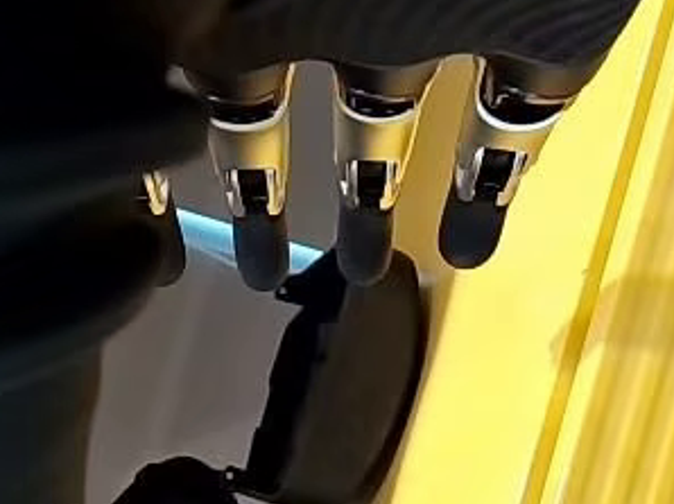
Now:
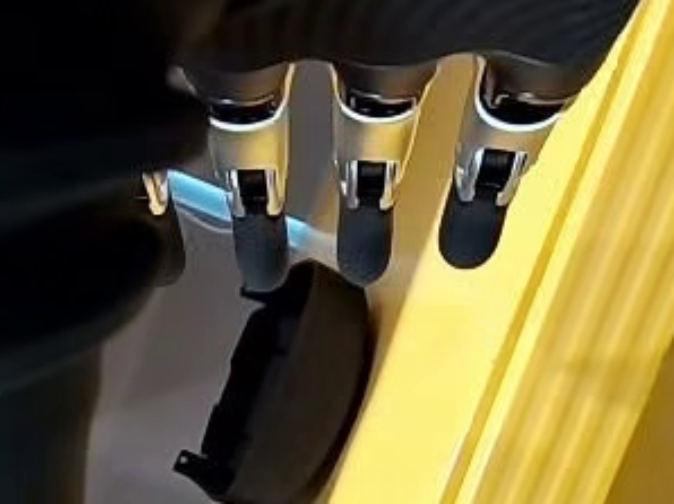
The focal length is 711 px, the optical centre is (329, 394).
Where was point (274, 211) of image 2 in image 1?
on the gripper
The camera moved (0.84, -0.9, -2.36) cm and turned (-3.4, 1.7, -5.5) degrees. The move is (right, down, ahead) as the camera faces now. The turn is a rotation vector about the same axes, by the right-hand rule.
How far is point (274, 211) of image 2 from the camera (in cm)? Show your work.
Same point in image 1: it moves with the camera, so can't triangulate
Estimated depth ~ 17.2 cm
